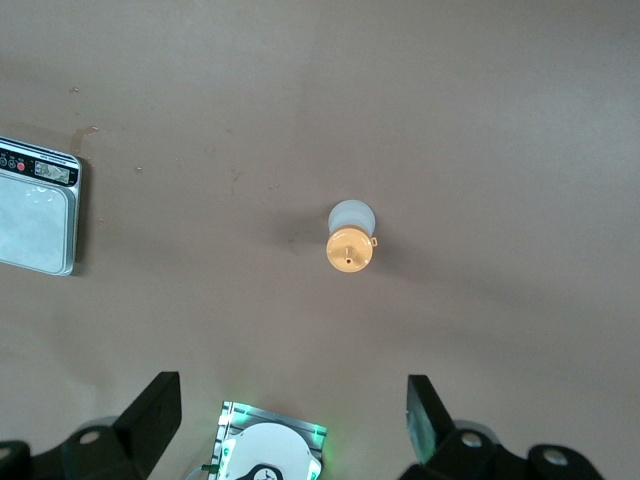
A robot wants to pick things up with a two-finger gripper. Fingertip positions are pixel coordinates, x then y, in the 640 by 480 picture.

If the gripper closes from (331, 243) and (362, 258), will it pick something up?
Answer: No

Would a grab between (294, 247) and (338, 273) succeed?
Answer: No

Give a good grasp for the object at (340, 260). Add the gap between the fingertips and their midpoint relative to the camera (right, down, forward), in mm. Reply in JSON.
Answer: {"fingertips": [[318, 243], [382, 247]], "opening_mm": 76, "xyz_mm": [33, 5, 458]}

